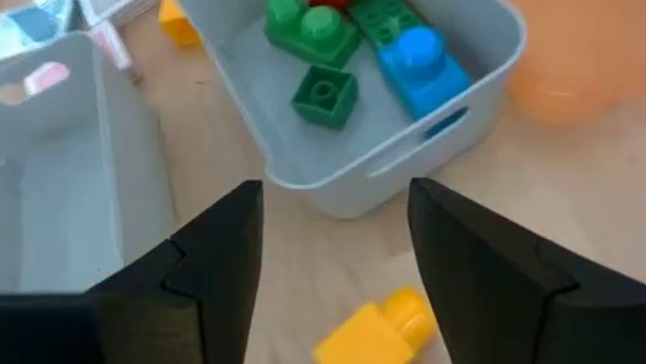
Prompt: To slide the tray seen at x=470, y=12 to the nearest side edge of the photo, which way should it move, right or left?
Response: Right.

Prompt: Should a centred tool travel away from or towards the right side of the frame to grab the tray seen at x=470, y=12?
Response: Towards.

